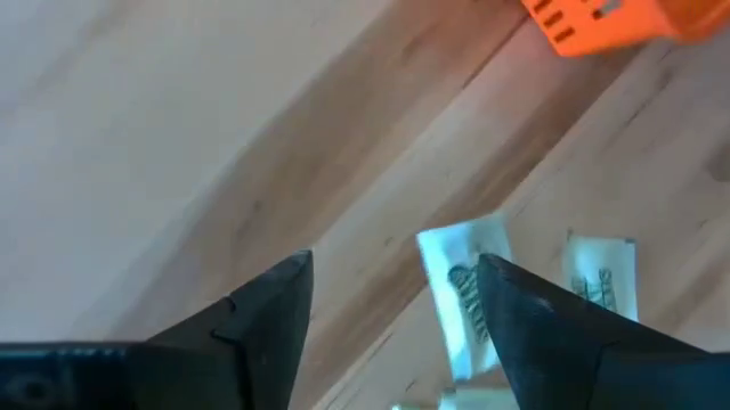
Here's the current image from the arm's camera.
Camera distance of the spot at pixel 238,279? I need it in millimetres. 140mm.
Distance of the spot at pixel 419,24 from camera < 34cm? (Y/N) Y.
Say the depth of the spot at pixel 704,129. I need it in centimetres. 16.2cm.
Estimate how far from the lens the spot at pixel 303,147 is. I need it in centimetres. 14.2cm.
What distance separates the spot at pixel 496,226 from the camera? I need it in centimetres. 15.0cm.
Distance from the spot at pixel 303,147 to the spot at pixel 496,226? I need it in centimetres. 8.3cm.
